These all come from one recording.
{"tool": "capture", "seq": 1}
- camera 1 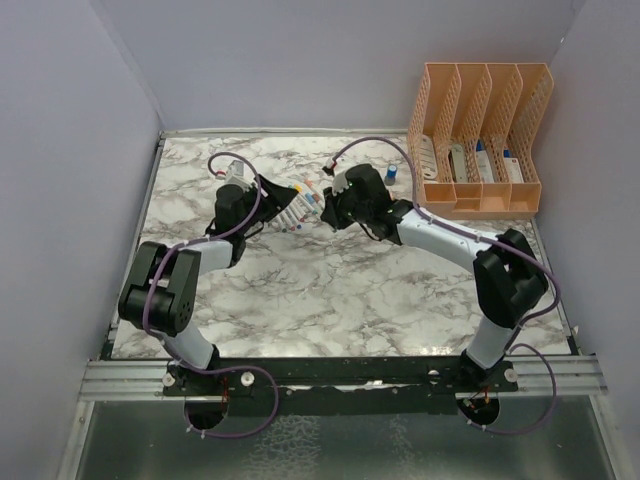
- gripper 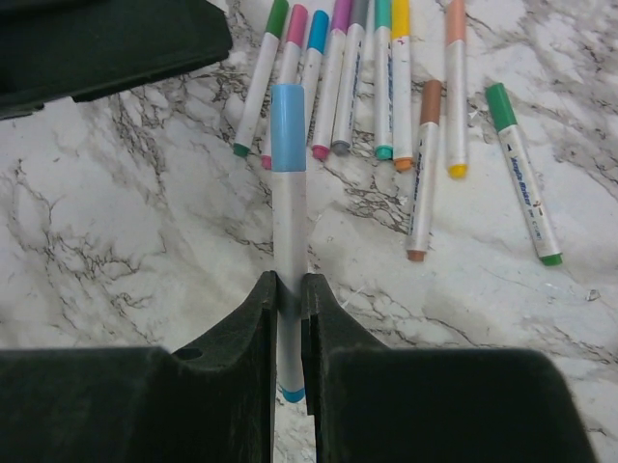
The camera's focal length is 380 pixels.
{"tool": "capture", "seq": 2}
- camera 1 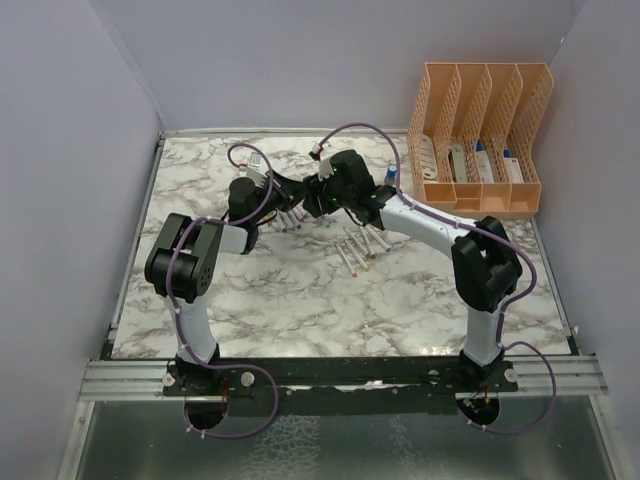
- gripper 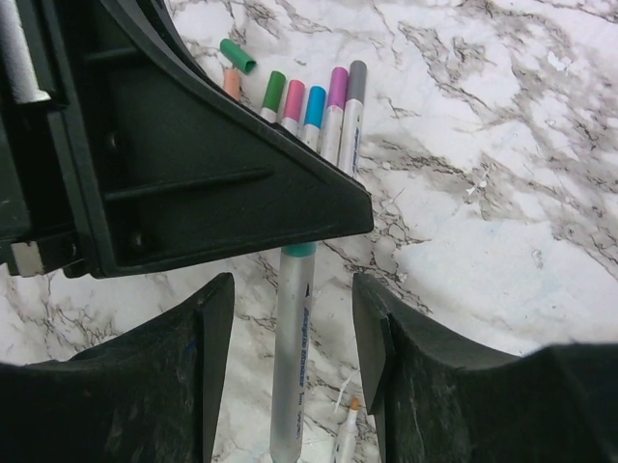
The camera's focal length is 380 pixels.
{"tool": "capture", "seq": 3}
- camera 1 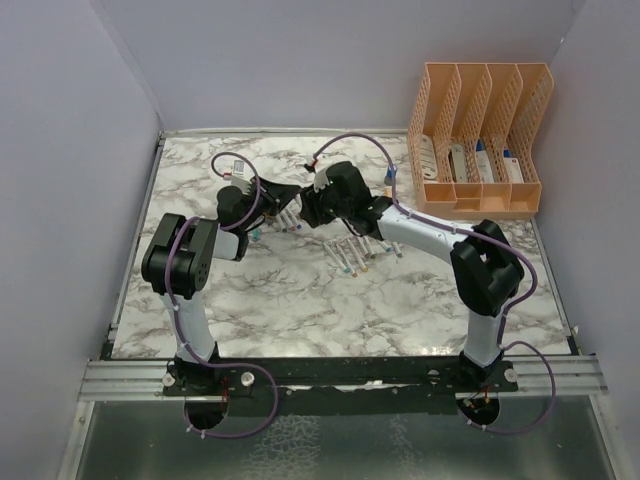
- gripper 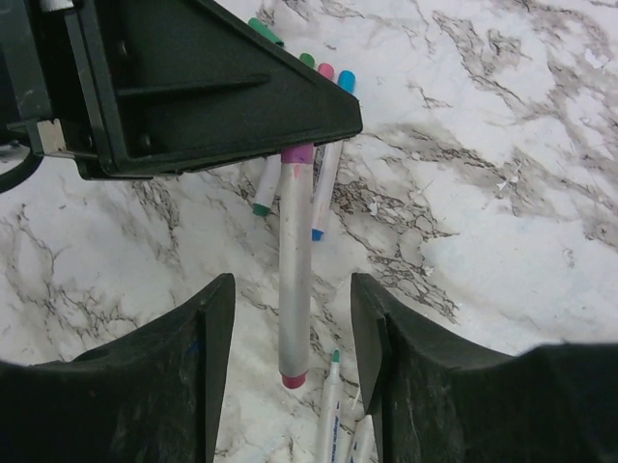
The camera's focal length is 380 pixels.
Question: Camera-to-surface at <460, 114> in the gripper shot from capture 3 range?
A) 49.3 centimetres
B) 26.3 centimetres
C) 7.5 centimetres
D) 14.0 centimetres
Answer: B

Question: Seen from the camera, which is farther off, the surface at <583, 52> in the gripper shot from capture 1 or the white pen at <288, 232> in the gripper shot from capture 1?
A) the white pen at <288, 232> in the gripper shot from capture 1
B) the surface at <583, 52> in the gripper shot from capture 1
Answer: B

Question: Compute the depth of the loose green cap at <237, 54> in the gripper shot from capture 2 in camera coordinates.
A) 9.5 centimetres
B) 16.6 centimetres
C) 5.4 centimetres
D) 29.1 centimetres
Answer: D

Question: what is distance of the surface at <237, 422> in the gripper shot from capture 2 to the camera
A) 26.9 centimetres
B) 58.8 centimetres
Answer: A

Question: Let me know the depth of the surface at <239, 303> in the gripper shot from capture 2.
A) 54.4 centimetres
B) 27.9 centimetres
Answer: B

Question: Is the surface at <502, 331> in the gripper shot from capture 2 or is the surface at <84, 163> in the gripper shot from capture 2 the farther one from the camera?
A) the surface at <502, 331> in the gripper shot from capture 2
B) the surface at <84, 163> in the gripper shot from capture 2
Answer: A

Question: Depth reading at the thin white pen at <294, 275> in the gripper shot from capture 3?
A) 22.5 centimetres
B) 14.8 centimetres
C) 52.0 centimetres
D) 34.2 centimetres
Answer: B

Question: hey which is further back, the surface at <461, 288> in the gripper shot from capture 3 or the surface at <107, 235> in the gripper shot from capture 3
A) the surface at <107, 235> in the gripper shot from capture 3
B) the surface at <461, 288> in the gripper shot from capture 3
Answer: A

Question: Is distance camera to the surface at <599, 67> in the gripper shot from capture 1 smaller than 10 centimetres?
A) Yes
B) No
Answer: B

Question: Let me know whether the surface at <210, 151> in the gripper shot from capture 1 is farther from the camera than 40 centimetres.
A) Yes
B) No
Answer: B

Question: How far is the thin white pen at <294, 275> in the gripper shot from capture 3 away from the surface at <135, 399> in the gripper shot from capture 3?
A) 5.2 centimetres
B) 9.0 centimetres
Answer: B

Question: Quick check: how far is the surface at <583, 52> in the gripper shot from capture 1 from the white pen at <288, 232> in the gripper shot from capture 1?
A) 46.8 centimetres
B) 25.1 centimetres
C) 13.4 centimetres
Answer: B

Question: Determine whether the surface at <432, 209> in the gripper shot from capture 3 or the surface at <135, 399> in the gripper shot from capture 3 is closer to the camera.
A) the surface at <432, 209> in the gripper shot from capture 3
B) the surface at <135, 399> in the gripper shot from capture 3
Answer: B

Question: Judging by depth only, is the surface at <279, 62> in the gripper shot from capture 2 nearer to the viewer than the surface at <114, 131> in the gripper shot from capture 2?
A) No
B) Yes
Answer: A

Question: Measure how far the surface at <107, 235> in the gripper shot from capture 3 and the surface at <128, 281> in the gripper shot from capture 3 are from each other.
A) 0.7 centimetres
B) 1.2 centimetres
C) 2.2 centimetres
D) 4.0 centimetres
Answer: D

